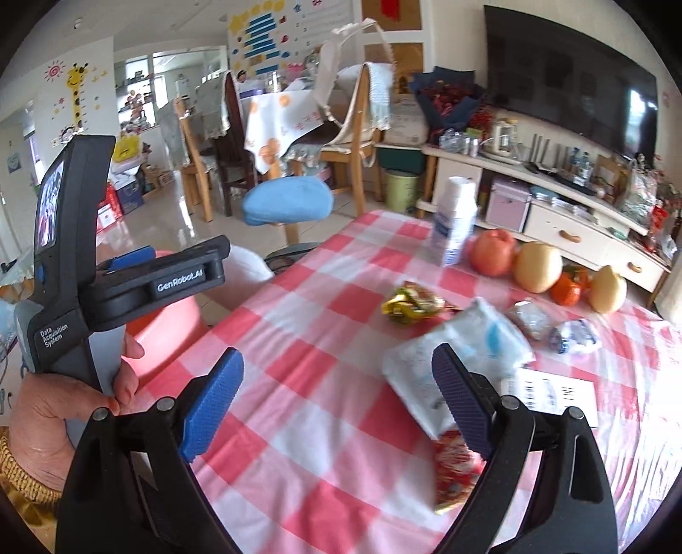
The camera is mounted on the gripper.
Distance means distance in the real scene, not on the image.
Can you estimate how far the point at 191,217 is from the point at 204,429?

200.2 centimeters

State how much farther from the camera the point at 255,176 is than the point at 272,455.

114.1 centimeters

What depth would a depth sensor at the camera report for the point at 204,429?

6.7 centimeters

